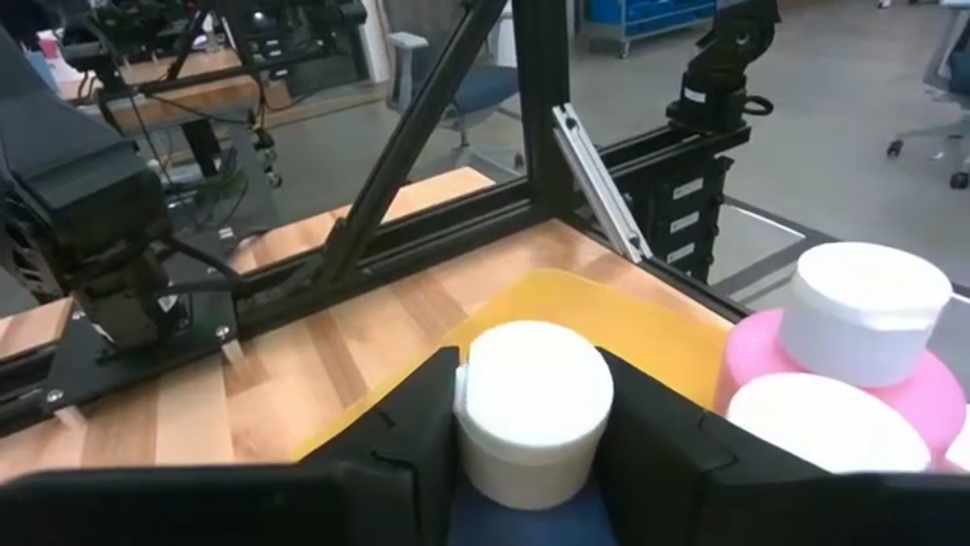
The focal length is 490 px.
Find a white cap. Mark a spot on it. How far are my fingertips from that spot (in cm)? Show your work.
Where the fingertips would meet: pixel (533, 363), depth ≈ 11.0 cm
White cap: pixel (534, 399), depth ≈ 8.2 cm
Forward = object depth - fingertip depth = 8.2 - 11.0 = -2.8 cm
Right of the fingertips ≈ -0.2 cm
Down from the fingertips ≈ 0.1 cm
Straight-line distance = √(forward² + right² + down²) = √((-2.8)² + (-0.2)² + 0.1²) = 2.8 cm
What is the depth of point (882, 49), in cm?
359.0
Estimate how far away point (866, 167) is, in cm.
217.7
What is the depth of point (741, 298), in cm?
157.3
